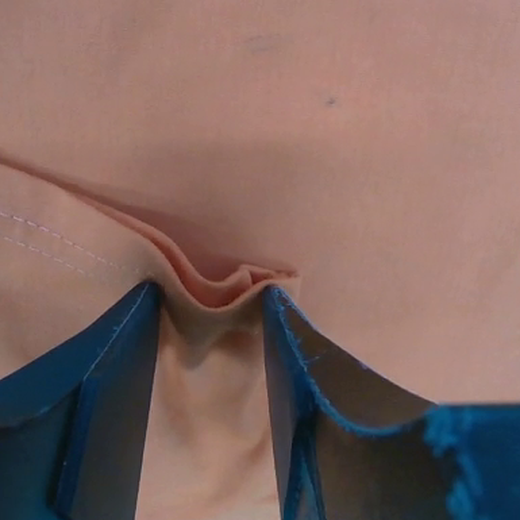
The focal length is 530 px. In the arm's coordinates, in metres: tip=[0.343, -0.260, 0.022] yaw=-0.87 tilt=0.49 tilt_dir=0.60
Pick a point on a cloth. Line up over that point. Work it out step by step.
Cloth: pixel (378, 91)
Where the gripper would land: (209, 295)
Offset right in the picture ≈ 0.046 m
Offset up in the picture ≈ 0.056 m
Picture right, in the arm's axes = (cos(yaw), sin(yaw)) = (cos(-0.87), sin(-0.87)) = (0.645, -0.764)
Picture up, in the arm's axes = (-sin(yaw), cos(yaw)) = (0.764, 0.645)
Move = offset right × picture right + offset up × picture up = 0.046 × (0.645, -0.764) + 0.056 × (0.764, 0.645) = (0.072, 0.001) m
Target = tip + move = (0.343, -0.260) + (0.072, 0.001) = (0.415, -0.259) m
Distance to move = √(0.072² + 0.001²) = 0.072 m
Lined up to begin with (within 0.02 m)? 0.072 ≥ 0.02, so no
